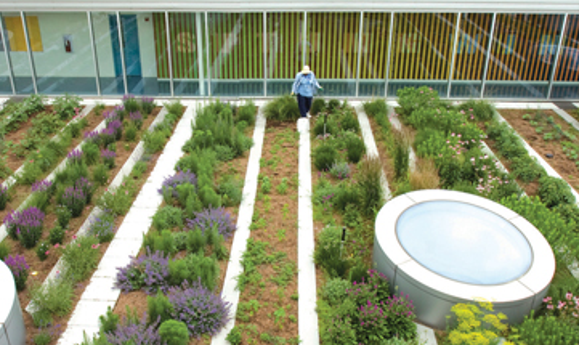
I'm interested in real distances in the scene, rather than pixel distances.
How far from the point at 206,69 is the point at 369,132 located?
15.8 ft

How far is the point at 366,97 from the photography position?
45.4 feet

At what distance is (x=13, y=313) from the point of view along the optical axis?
18.2ft

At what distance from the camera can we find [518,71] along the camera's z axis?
14.1 meters

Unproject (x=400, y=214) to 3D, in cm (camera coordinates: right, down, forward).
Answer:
(154, 58, 741)

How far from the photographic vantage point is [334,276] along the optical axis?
22.2 feet

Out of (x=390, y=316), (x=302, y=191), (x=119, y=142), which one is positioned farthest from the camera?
(x=119, y=142)

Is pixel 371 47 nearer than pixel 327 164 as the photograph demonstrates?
No

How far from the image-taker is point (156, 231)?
24.5ft

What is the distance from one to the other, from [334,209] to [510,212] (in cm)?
256

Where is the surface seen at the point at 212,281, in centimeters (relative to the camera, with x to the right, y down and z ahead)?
(-94, 133, 648)

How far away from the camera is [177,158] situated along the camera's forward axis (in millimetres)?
10351

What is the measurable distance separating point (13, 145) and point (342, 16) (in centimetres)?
812

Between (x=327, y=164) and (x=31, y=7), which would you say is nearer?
(x=327, y=164)

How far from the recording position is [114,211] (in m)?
8.23

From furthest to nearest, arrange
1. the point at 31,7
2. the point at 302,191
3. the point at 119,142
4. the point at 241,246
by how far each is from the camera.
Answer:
the point at 31,7 → the point at 119,142 → the point at 302,191 → the point at 241,246

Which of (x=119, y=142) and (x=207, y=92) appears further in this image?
(x=207, y=92)

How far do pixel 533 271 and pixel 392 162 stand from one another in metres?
4.02

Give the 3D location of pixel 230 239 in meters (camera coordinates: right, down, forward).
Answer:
(-0.87, 0.99, 7.76)

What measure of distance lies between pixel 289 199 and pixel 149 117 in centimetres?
516

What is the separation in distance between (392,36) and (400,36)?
0.77ft

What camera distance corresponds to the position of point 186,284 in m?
6.37

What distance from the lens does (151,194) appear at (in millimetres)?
8999
